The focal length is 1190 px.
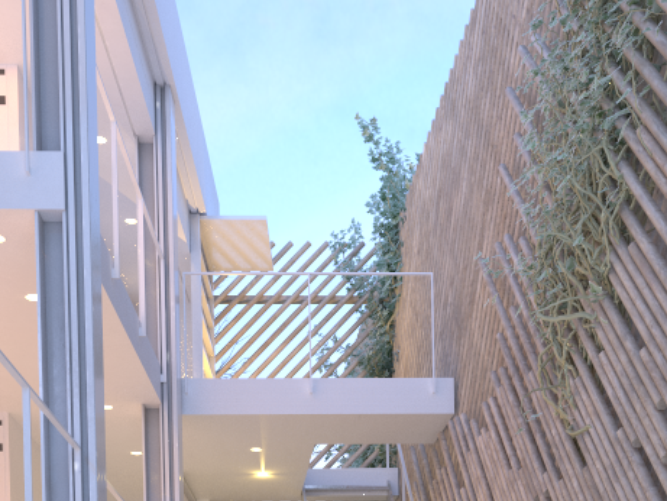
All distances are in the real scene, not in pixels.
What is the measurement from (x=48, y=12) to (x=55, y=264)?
2.39 ft

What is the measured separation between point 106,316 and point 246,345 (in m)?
3.27

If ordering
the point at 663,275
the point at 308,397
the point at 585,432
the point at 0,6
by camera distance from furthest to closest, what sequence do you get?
the point at 308,397
the point at 0,6
the point at 585,432
the point at 663,275

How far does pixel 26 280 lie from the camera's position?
433cm

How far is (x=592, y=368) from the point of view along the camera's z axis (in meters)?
3.81

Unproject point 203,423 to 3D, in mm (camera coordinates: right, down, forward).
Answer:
(-620, 754, 5860)

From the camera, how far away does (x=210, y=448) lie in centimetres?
627

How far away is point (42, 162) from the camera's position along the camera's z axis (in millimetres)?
3915

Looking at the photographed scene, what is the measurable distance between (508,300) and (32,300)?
1789mm

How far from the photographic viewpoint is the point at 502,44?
5398 millimetres

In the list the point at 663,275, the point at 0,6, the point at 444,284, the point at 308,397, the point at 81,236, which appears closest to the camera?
the point at 663,275

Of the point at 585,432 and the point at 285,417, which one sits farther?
the point at 285,417

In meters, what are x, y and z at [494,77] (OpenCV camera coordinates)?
(0.65, -0.62, 5.45)

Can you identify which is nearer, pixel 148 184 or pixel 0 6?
pixel 0 6

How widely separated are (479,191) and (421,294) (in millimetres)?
1359

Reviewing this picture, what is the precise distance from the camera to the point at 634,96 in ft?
11.6

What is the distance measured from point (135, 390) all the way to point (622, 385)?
2609mm

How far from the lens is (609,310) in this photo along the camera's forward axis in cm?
352

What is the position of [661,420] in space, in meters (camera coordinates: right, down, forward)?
(0.81, 0.38, 3.05)

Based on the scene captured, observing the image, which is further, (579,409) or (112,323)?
(112,323)

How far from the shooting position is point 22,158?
3.92m

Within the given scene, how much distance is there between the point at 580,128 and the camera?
3670 millimetres

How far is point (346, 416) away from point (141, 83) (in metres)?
1.56
